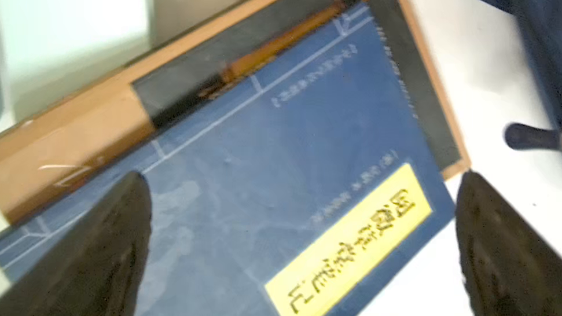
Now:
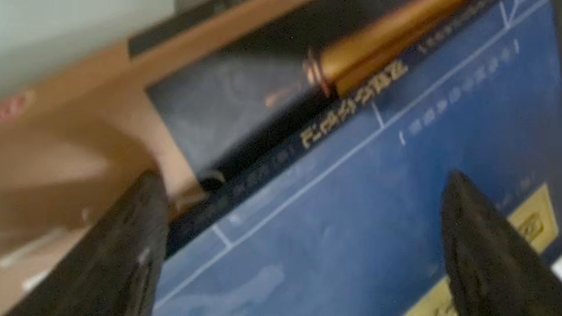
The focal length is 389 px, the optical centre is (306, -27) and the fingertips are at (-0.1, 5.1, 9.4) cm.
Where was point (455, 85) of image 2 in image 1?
[310, 70]
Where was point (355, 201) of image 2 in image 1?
[248, 144]
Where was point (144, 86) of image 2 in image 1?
[129, 82]
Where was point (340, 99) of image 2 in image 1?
[235, 76]
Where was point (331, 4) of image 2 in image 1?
[234, 34]
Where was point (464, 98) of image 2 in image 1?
[319, 80]
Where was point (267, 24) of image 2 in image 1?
[196, 46]
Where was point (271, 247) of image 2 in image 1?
[189, 167]
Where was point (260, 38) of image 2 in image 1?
[194, 54]
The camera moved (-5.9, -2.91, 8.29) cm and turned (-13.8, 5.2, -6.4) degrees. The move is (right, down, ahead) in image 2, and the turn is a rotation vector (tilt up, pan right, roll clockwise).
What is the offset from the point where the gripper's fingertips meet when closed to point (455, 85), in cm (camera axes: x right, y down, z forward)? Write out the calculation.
Same point in image 1: (310, 70)
Lens distortion: small
Without the rotation = (310, 70) rotated by (13.8, -5.2, 6.4) degrees = (270, -27)
Parallax in x = 270 - 455 = -185 px
Pixels from centre = 270 - 306 = -36 px
Depth = (focal length × move right - pixels from centre × move ahead) / parallax = (389 × (-5.9) - (-36) × 8.29) / (-185) = (-2295.1 - (-298.44)) / (-185) = -1996.66 / (-185) = 10.8 cm
Right of the camera ≈ 4.2 cm
Down from the camera ≈ 2.9 cm
From the fingertips = (right, down, depth) - fingertips = (4.2, 2.9, 10.8) - (-0.1, 5.1, 9.4) = (4.3, -2.2, 1.4) cm
Would the fingertips close on that exact spot? no
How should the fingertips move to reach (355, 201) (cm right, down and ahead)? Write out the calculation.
Same point in image 1: (248, 144)
Lens distortion: small
Without the rotation = (248, 144) rotated by (13.8, -5.2, 6.4) degrees = (204, 34)
Parallax in y = 34 - 201 = -167 px
Pixels from centre = 34 - (-27) = 61 px
Depth = (focal length × move down - pixels from centre × move ahead) / parallax = (389 × (-2.91) - 61 × 8.29) / (-167) = (-1131.99 - 505.69) / (-167) = -1637.68 / (-167) = 9.8 cm
Right of the camera ≈ 1.3 cm
Down from the camera ≈ 5.4 cm
From the fingertips = (right, down, depth) - fingertips = (1.3, 5.4, 9.8) - (-0.1, 5.1, 9.4) = (1.4, 0.3, 0.4) cm
Would the fingertips close on that exact spot? yes
